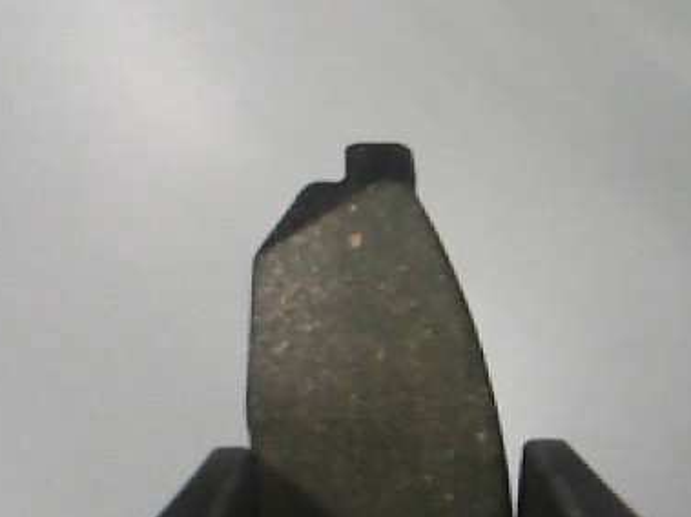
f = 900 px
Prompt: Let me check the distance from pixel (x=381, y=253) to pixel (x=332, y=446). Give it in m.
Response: I'd say 0.027 meters.

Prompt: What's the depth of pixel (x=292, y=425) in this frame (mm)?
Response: The depth is 116 millimeters.

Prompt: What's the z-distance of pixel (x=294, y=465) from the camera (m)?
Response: 0.115 meters, roughly.

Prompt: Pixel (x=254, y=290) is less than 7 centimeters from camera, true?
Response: No.

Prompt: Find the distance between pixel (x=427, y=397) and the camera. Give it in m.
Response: It's 0.117 meters away.

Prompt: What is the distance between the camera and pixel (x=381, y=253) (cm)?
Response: Around 12.3 centimeters.

